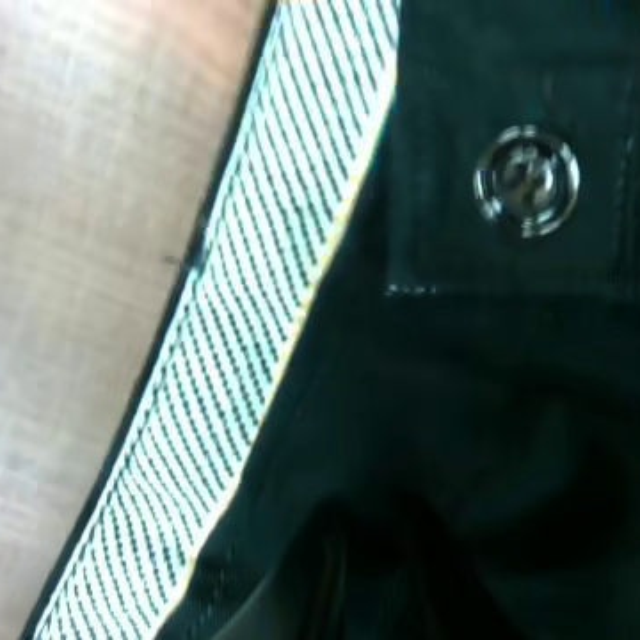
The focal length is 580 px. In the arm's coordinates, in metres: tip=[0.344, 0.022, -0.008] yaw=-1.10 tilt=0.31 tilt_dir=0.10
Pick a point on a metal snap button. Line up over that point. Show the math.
Metal snap button: at (525, 182)
Where the gripper would land: (373, 517)
Gap right in the picture ≈ 0.023 m
Gap up in the picture ≈ 0.056 m
Picture right, in the arm's axes = (cos(yaw), sin(yaw)) = (cos(-1.10), sin(-1.10)) = (0.454, -0.891)
Picture up, in the arm's axes = (-sin(yaw), cos(yaw)) = (0.891, 0.454)
Move = gap right × picture right + gap up × picture up = 0.023 × (0.454, -0.891) + 0.056 × (0.891, 0.454) = (0.060, 0.005) m
New position = tip + move = (0.344, 0.022) + (0.060, 0.005) = (0.404, 0.027) m
Distance to move = √(0.060² + 0.005²) = 0.060 m
Lined up before moving (within 0.02 m)? 0.060 ≥ 0.02, so no
